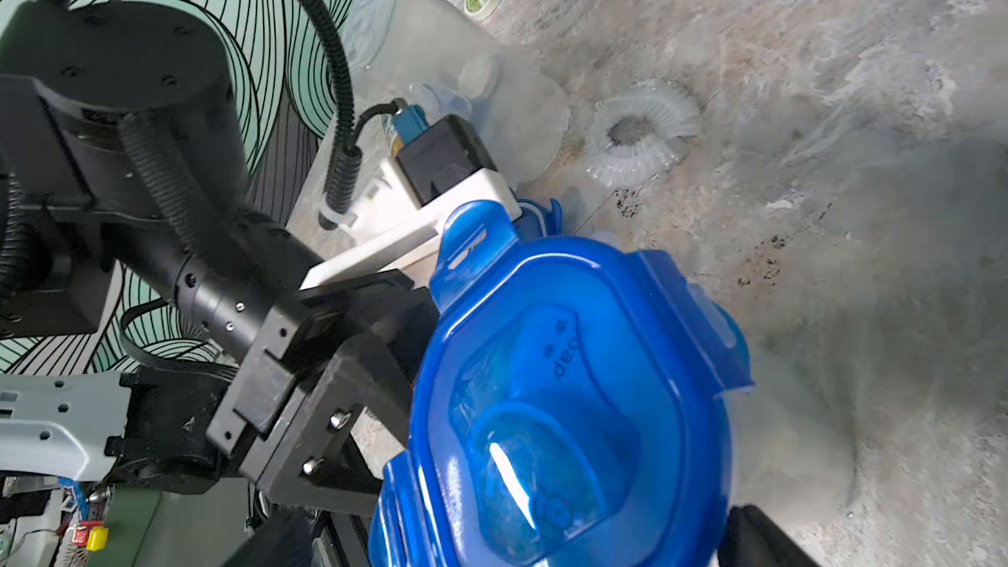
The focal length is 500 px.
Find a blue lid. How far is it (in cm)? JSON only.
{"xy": [553, 503], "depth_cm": 9.2}
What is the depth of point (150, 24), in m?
0.18
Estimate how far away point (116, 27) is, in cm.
17.2
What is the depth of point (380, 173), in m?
0.19
